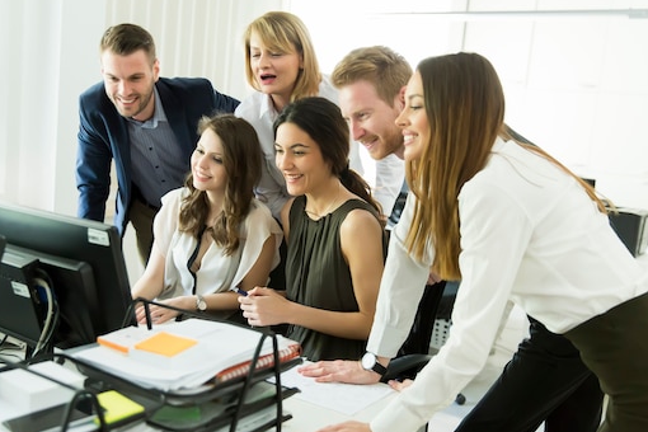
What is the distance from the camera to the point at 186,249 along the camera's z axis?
213 centimetres

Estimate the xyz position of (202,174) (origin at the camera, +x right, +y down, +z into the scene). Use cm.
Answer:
(-35, -12, 214)

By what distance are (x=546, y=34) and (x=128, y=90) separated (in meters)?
4.35

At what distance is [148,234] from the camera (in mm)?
2878

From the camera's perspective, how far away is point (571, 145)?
19.3 ft

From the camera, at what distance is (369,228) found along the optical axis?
6.15ft

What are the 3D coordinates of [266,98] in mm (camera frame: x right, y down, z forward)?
(-195, -396, 2483)

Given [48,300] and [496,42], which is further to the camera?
[496,42]

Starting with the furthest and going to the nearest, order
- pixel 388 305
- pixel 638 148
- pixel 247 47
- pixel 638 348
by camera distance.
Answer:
pixel 638 148, pixel 247 47, pixel 388 305, pixel 638 348

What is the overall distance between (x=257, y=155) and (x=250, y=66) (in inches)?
17.9

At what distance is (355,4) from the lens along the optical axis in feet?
16.6

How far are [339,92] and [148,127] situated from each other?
0.92 metres

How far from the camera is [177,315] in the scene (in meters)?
1.85

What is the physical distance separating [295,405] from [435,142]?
51 centimetres

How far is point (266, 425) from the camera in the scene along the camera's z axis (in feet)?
3.46

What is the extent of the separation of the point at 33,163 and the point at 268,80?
128 centimetres

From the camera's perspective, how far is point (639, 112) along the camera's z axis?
18.5ft

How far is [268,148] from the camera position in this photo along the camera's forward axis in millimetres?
2436

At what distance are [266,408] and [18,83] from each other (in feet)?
7.86

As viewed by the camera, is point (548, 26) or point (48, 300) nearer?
point (48, 300)

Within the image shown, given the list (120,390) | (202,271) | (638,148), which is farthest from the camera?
(638,148)

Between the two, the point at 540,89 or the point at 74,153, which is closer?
the point at 74,153

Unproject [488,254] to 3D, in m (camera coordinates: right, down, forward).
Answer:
(0.25, 0.06, 1.15)
